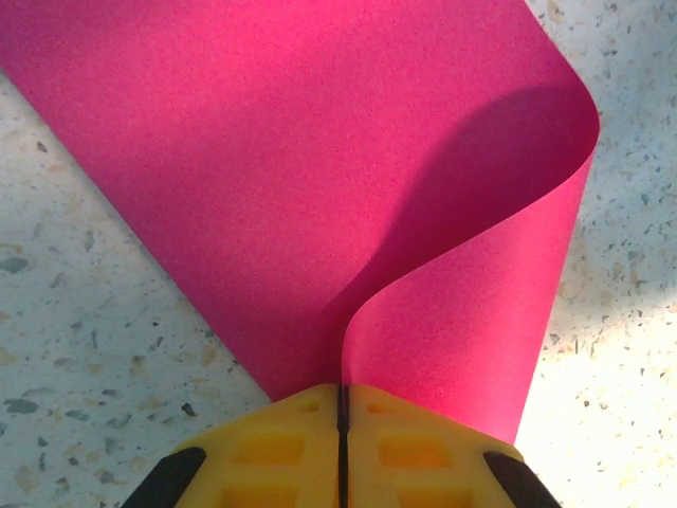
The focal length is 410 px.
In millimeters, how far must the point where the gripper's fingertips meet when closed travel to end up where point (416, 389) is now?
17

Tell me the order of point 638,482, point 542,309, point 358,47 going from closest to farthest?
point 358,47, point 542,309, point 638,482

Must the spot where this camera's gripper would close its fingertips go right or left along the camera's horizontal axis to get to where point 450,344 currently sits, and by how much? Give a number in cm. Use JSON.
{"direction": "right", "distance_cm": 2.5}

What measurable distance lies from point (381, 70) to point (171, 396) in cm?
7.9

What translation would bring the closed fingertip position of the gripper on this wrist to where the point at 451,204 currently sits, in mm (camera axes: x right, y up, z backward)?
(24, 45, -1)

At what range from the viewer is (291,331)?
8.7 centimetres

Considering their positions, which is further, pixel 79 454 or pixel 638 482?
pixel 638 482

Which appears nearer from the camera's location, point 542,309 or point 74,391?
point 74,391

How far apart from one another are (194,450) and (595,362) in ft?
0.364

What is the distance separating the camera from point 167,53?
2.83 inches

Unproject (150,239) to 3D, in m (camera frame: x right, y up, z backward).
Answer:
(-0.035, 0.003, -0.076)

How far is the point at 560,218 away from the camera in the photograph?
0.103m

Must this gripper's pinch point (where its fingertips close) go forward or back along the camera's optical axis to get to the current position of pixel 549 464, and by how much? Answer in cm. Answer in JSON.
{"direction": "forward", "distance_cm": 2.6}

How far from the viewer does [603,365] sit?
0.390 ft

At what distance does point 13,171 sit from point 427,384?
0.093 meters

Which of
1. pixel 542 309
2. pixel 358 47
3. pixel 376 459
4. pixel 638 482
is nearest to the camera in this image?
pixel 376 459

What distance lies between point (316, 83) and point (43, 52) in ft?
0.152

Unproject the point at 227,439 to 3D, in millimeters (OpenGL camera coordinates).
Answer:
(-18, -30, -65)

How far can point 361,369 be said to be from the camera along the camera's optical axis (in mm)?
92

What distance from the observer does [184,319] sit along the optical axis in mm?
82

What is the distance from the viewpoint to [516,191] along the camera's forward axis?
9.8 centimetres

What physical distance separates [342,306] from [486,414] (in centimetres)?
4.9

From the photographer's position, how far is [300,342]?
0.088 m

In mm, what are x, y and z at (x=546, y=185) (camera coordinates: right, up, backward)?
(51, 17, -100)

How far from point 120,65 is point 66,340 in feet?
0.166

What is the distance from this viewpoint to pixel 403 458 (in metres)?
0.071
